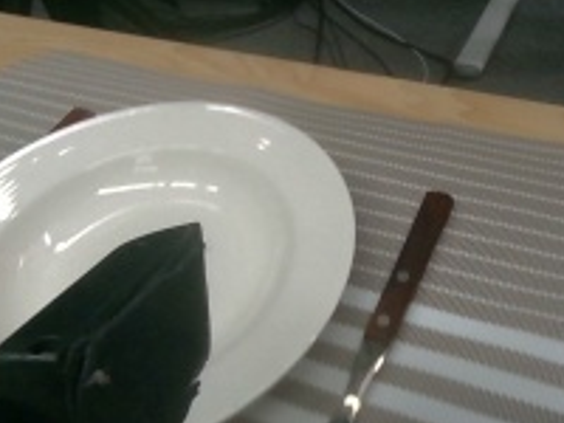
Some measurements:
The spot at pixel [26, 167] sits fourteen inches from the camera.
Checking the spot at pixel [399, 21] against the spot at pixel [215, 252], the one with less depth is the spot at pixel [215, 252].
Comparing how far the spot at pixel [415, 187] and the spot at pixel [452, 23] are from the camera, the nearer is the spot at pixel [415, 187].
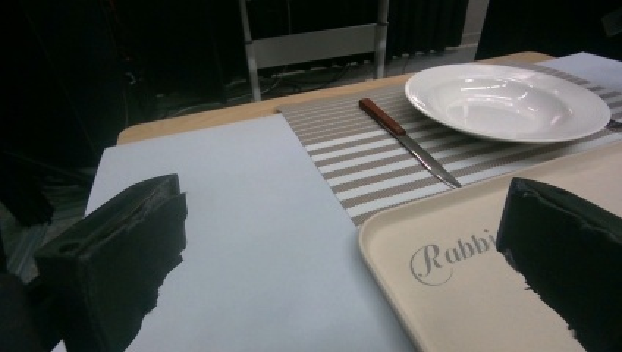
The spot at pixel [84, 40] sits forty-one inches from the camera.
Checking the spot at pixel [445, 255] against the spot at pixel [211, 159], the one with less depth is the spot at pixel [445, 255].
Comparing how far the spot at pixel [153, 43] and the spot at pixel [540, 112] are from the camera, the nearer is the spot at pixel [540, 112].
